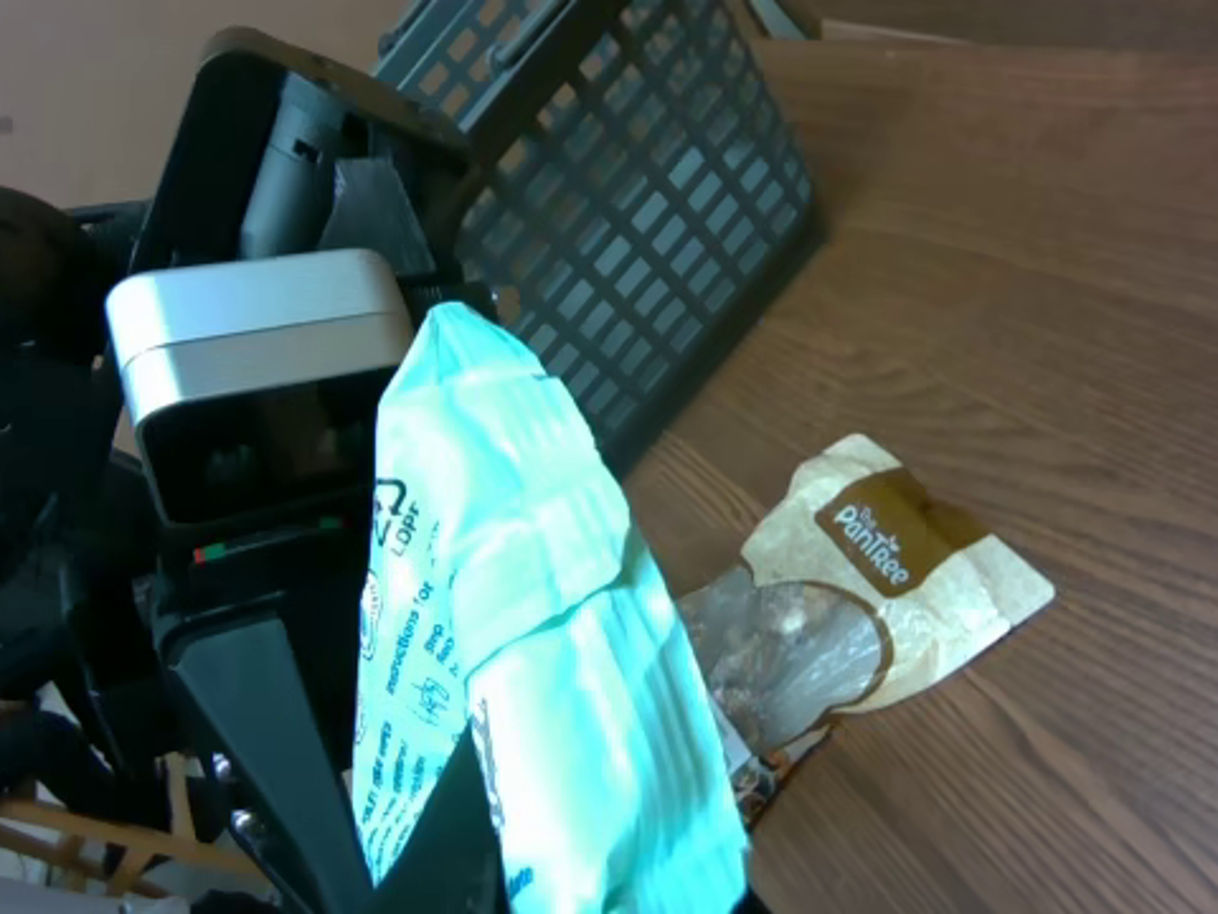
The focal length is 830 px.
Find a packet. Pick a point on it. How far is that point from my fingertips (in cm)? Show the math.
Where the fingertips would meet: at (593, 757), depth ≈ 9.5 cm
Packet: at (874, 587), depth ≈ 42.8 cm
Ahead = object depth - fingertip depth = 42.8 - 9.5 = 33.3 cm
Right of the fingertips ≈ 14.6 cm
Down from the fingertips ≈ 3.5 cm
Total distance = √(ahead² + right² + down²) = √(33.3² + 14.6² + 3.5²) = 36.5 cm
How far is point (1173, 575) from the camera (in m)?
0.357
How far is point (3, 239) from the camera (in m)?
0.208
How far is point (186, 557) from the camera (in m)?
0.153
